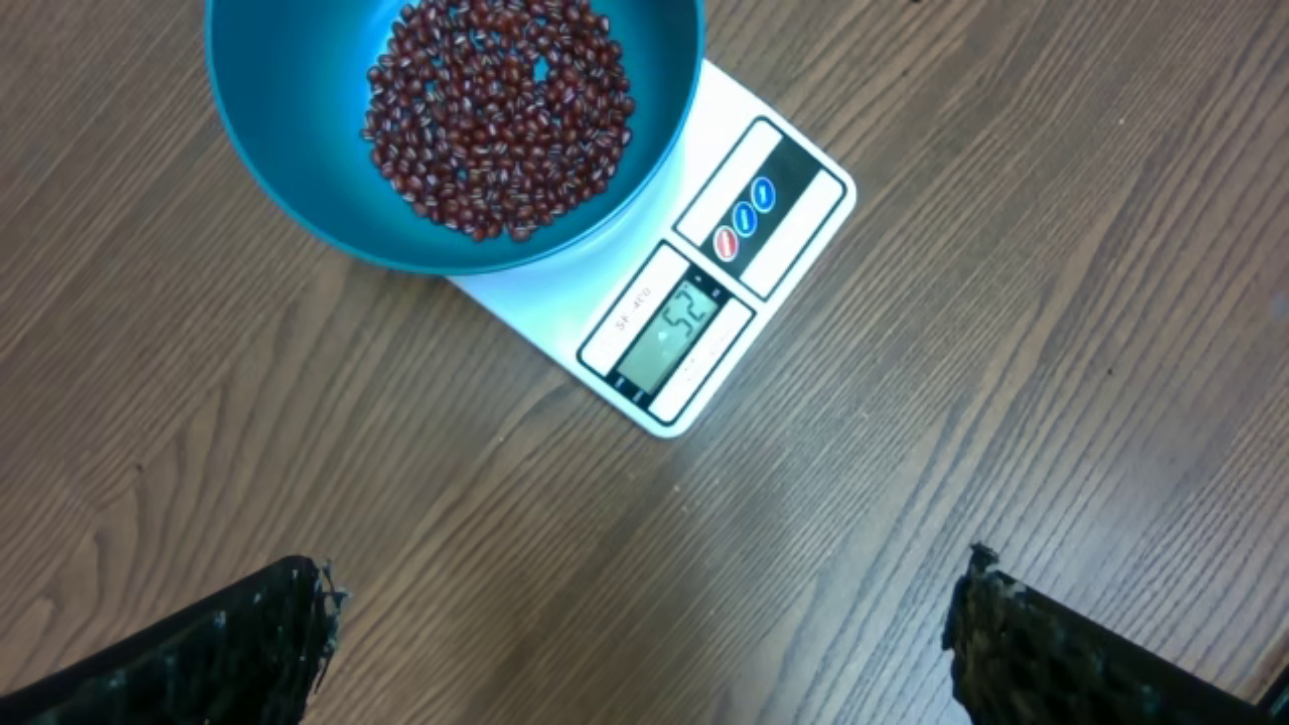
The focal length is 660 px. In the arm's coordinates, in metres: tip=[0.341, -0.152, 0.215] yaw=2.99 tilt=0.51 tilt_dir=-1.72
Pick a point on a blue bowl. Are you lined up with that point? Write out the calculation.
Blue bowl: at (293, 49)
Spot straight below the gripper: (646, 458)
Error right in the image ≈ -0.137 m
Error up in the image ≈ 0.163 m
Image right, in the arm's axes = (cos(yaw), sin(yaw)) = (cos(2.99), sin(2.99)) = (-0.989, 0.151)
Image up, in the arm's axes = (-sin(yaw), cos(yaw)) = (-0.151, -0.989)
Move = error right · image right + error up · image up = -0.137 · (-0.989, 0.151) + 0.163 · (-0.151, -0.989) = (0.111, -0.182) m
New position = tip + move = (0.341, -0.152) + (0.111, -0.182) = (0.452, -0.334) m
Distance to move = √(0.111² + (-0.182)²) = 0.213 m
Lined up (within 0.02 m)? 0.213 ≥ 0.02, so no
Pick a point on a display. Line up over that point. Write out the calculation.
Display: at (687, 313)
Spot straight below the gripper: (646, 458)
Error right in the image ≈ 0.019 m
Error up in the image ≈ 0.068 m
Image right, in the arm's axes = (cos(yaw), sin(yaw)) = (cos(2.99), sin(2.99)) = (-0.989, 0.151)
Image up, in the arm's axes = (-sin(yaw), cos(yaw)) = (-0.151, -0.989)
Move = error right · image right + error up · image up = 0.019 · (-0.989, 0.151) + 0.068 · (-0.151, -0.989) = (-0.029, -0.064) m
New position = tip + move = (0.341, -0.152) + (-0.029, -0.064) = (0.312, -0.216) m
Distance to move = √((-0.029)² + (-0.064)²) = 0.070 m
Lined up to begin with (within 0.02 m)? 0.070 ≥ 0.02, so no
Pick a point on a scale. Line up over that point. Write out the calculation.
Scale: at (647, 309)
Spot straight below the gripper: (646, 458)
Error right in the image ≈ 0.001 m
Error up in the image ≈ 0.069 m
Image right, in the arm's axes = (cos(yaw), sin(yaw)) = (cos(2.99), sin(2.99)) = (-0.989, 0.151)
Image up, in the arm's axes = (-sin(yaw), cos(yaw)) = (-0.151, -0.989)
Move = error right · image right + error up · image up = 0.001 · (-0.989, 0.151) + 0.069 · (-0.151, -0.989) = (-0.011, -0.068) m
New position = tip + move = (0.341, -0.152) + (-0.011, -0.068) = (0.330, -0.220) m
Distance to move = √((-0.011)² + (-0.068)²) = 0.069 m
Lined up to begin with (within 0.02 m)? 0.069 ≥ 0.02, so no
